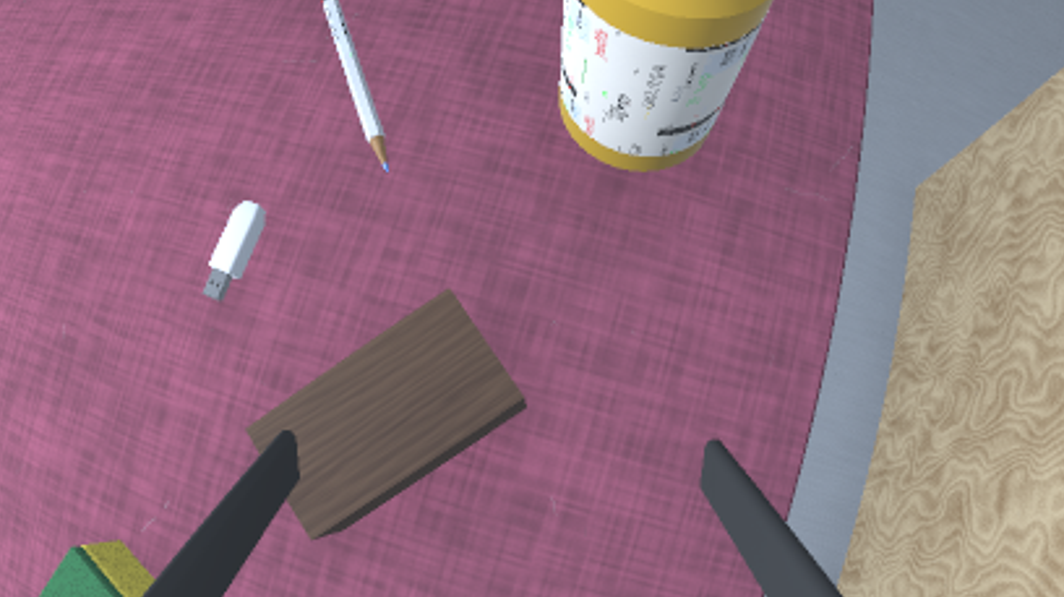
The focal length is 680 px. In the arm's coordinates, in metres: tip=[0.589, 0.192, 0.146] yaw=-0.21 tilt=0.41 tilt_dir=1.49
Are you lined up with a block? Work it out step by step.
Block: pixel (389, 415)
Where the gripper would land: (520, 464)
Error right in the image: about -0.043 m
Error up in the image: about 0.015 m
Image right, in the arm's axes = (cos(yaw), sin(yaw)) = (cos(-0.21), sin(-0.21)) = (0.978, -0.208)
Image up, in the arm's axes = (-sin(yaw), cos(yaw)) = (0.208, 0.978)
Move = error right * image right + error up * image up = -0.043 * (0.978, -0.208) + 0.015 * (0.208, 0.978) = (-0.039, 0.024) m
Goal = tip + move = (0.589, 0.192) + (-0.039, 0.024) = (0.550, 0.216) m
Length of the move = sqrt((-0.039)^2 + 0.024^2) = 0.046 m
Lined up (within 0.02 m)? 0.046 >= 0.02, so no
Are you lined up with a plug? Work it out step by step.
Plug: pixel (236, 248)
Where the gripper would land: (520, 464)
Error right in the image: about -0.122 m
Error up in the image: about 0.086 m
Image right, in the arm's axes = (cos(yaw), sin(yaw)) = (cos(-0.21), sin(-0.21)) = (0.978, -0.208)
Image up, in the arm's axes = (-sin(yaw), cos(yaw)) = (0.208, 0.978)
Move = error right * image right + error up * image up = -0.122 * (0.978, -0.208) + 0.086 * (0.208, 0.978) = (-0.101, 0.109) m
Goal = tip + move = (0.589, 0.192) + (-0.101, 0.109) = (0.488, 0.301) m
Length of the move = sqrt((-0.101)^2 + 0.109^2) = 0.149 m
Lined up (within 0.02 m)? 0.149 >= 0.02, so no
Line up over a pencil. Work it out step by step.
Pencil: pixel (350, 63)
Where the gripper would land: (520, 464)
Error right in the image: about -0.080 m
Error up in the image: about 0.176 m
Image right, in the arm's axes = (cos(yaw), sin(yaw)) = (cos(-0.21), sin(-0.21)) = (0.978, -0.208)
Image up, in the arm's axes = (-sin(yaw), cos(yaw)) = (0.208, 0.978)
Move = error right * image right + error up * image up = -0.080 * (0.978, -0.208) + 0.176 * (0.208, 0.978) = (-0.042, 0.189) m
Goal = tip + move = (0.589, 0.192) + (-0.042, 0.189) = (0.547, 0.381) m
Length of the move = sqrt((-0.042)^2 + 0.189^2) = 0.194 m
Lined up already (within 0.02 m)? 0.194 >= 0.02, so no
